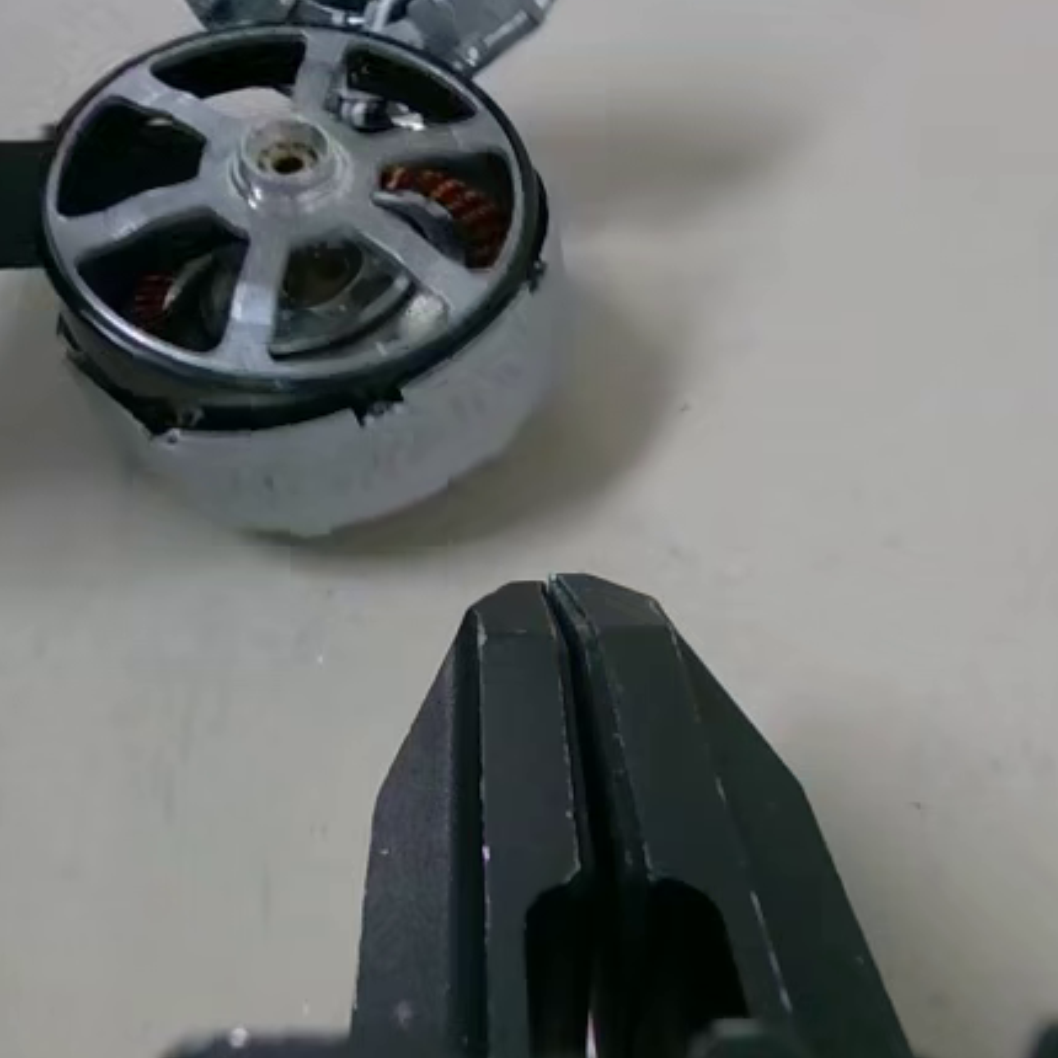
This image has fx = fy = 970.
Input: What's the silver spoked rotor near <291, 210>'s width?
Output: 3.2 in
